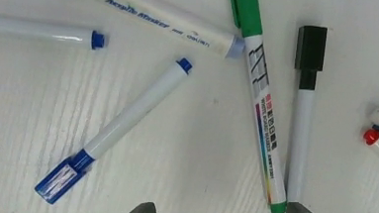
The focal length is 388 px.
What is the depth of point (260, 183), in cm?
22.3
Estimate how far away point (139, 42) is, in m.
0.20
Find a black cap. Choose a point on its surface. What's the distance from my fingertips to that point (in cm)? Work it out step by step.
Where the fingertips would meet: at (219, 212), depth ~ 14.9 cm
Black cap: at (309, 47), depth ~ 20.2 cm
Ahead = object depth - fingertip depth = 20.2 - 14.9 = 5.3 cm
Right of the fingertips ~ 4.6 cm
Down from the fingertips ~ -8.0 cm
Straight-line distance = sqrt(ahead**2 + right**2 + down**2) = sqrt(5.3**2 + 4.6**2 + (-8.0)**2) = 10.6 cm
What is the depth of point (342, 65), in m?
0.22
